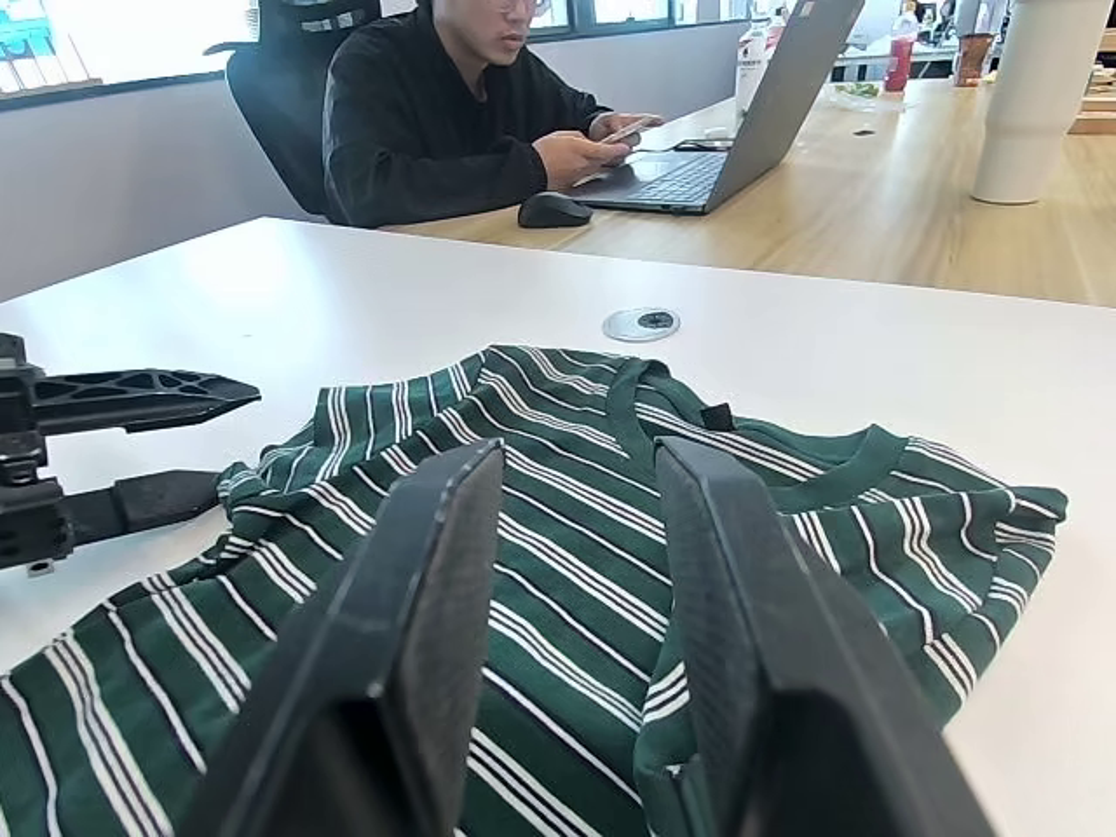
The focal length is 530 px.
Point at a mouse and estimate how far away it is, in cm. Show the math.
Position in the image: (544, 210)
Opposite edges: (520, 210), (590, 210)
Apparent span = 590 - 520 = 70 px
Real span ≈ 8.6 cm
Distance = focal length · real span / apparent span = 530 · 8.6 / 70 = 65.1 cm
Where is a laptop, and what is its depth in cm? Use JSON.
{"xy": [660, 182], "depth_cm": 73.0}
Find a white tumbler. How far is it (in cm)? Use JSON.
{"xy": [1052, 44], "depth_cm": 44.8}
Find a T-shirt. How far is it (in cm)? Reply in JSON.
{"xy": [114, 719], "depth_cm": 18.7}
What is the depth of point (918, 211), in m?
0.542
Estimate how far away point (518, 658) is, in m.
0.188
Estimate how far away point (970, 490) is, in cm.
21.7
